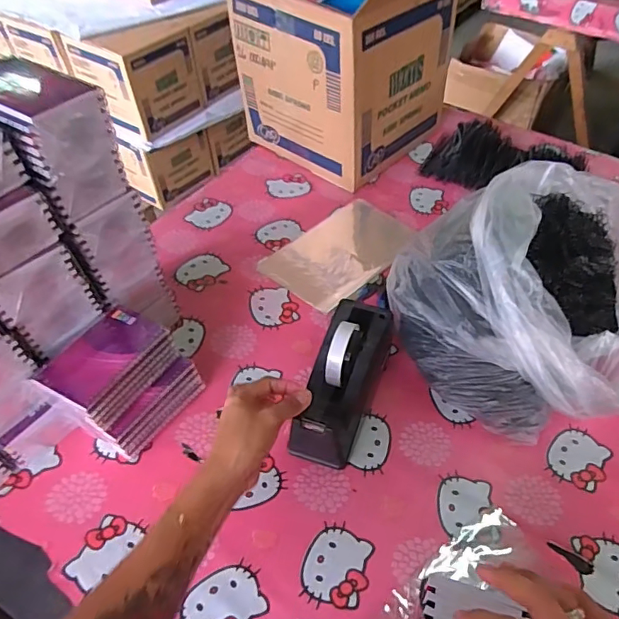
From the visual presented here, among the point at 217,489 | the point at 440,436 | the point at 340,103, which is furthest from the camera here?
the point at 340,103

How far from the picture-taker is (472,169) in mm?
986

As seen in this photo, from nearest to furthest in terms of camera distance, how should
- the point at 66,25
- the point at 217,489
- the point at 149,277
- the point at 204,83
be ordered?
1. the point at 217,489
2. the point at 149,277
3. the point at 66,25
4. the point at 204,83

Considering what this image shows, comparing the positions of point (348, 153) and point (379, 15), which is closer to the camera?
point (379, 15)

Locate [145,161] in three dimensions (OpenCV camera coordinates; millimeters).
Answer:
(-656, -593, 2271)

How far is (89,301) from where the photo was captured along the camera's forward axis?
2.195 ft

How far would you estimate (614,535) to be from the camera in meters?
0.541

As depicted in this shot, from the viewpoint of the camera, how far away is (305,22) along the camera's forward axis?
875 millimetres

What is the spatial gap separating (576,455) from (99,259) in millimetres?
652

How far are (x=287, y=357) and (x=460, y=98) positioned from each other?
1.989m

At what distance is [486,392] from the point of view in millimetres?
632

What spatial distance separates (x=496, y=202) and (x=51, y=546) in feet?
2.192

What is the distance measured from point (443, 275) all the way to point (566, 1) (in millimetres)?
1743

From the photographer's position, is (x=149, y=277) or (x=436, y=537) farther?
(x=149, y=277)

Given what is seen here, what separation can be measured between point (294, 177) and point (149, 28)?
131.0 centimetres

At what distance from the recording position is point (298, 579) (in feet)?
1.780

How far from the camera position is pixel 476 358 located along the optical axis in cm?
62.3

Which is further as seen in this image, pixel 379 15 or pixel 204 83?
pixel 204 83

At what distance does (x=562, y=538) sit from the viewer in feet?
1.779

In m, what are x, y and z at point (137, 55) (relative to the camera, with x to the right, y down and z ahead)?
(-0.596, -0.891, 2.011)

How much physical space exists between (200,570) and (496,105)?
7.161 ft

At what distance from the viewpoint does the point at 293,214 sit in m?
0.999

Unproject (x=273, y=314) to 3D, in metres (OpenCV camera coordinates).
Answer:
(-0.052, 0.012, 0.813)
